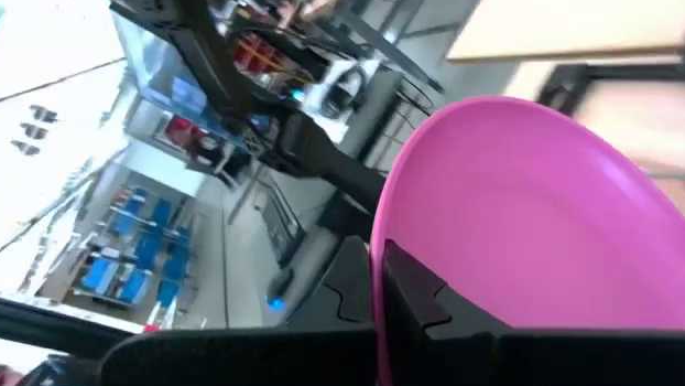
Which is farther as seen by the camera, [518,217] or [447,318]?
[518,217]

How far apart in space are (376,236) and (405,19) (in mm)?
3189

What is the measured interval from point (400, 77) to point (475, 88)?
63.10 inches

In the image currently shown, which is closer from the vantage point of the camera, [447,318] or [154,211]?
[447,318]

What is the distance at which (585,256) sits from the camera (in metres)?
0.158

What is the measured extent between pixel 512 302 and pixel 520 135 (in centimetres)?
7.4

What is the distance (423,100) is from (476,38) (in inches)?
68.24

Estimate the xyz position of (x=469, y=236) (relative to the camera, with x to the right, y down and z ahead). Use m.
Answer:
(0.052, 0.018, 0.145)

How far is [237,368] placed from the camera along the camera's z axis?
3.6 centimetres

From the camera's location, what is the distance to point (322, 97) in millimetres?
1088

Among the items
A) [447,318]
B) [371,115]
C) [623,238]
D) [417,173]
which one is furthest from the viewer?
[371,115]

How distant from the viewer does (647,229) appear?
15.7cm

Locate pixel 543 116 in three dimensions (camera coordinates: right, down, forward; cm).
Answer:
(9.2, -3.5, 16.1)

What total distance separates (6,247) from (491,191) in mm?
4961

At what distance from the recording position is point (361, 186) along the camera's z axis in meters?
0.533

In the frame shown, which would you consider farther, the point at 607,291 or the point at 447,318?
the point at 607,291

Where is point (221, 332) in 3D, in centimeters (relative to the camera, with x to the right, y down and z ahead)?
(-1.2, 1.4, 3.5)

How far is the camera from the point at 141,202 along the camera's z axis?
439.5 cm

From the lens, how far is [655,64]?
0.513m

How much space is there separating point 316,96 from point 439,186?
1.024 m

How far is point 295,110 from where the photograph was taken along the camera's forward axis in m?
0.499

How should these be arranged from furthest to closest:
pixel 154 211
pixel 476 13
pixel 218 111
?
pixel 154 211, pixel 476 13, pixel 218 111

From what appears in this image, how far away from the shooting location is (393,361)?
82mm
